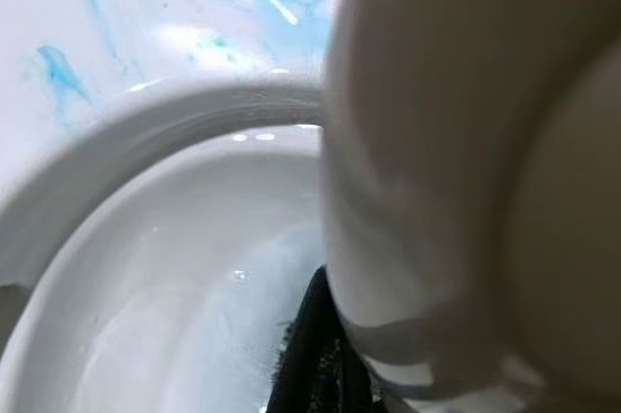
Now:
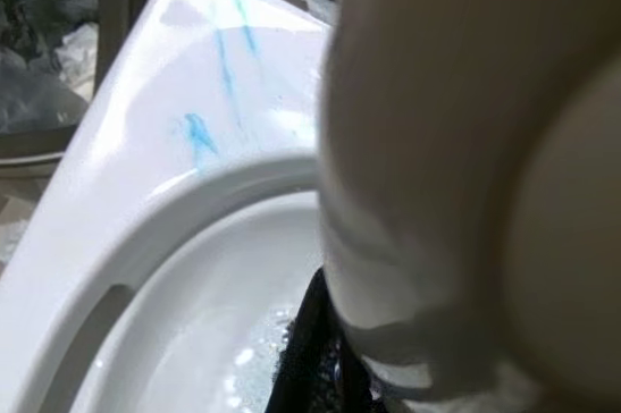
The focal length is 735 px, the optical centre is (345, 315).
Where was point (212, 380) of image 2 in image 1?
[159, 378]
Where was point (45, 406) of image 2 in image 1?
out of view
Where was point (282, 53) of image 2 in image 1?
out of view
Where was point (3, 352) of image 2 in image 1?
out of view
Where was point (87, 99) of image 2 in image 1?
out of view
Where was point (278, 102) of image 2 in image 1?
[164, 14]
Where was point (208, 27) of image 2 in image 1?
out of view
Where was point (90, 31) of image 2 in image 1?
out of view
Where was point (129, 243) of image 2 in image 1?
out of view
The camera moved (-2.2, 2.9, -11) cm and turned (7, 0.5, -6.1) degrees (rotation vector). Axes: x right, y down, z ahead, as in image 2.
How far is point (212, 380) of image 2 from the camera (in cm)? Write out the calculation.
Same point in image 1: (159, 378)
Lens distortion: small
With the camera's turn undone = (159, 378) rotated by (-7, -0.5, 6.1) degrees = (138, 449)
Disparity in x = 138 - 212 = -74 px
Pixels from centre = 138 - 345 = -207 px
Depth = (focal length · move right - pixels from centre · move ahead) / disparity = (735 · (-2.2) - (-207) · (-11)) / (-74) = (-1617 - 2277) / (-74) = -3894 / (-74) = 52.6 cm
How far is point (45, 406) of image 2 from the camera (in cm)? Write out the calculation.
Same point in image 1: out of view, so can't triangulate
Depth by eye ≈ 41.7 cm
